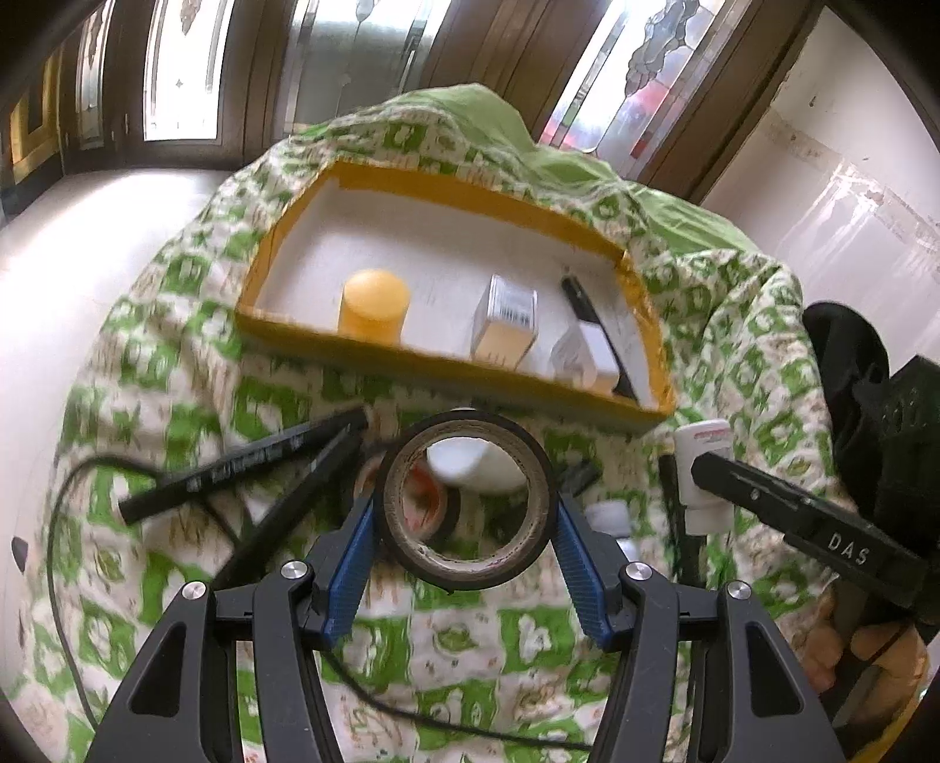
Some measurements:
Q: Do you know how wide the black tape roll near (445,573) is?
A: 56 millimetres.
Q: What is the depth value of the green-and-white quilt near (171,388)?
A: 145 millimetres.
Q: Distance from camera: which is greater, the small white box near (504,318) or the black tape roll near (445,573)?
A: The small white box.
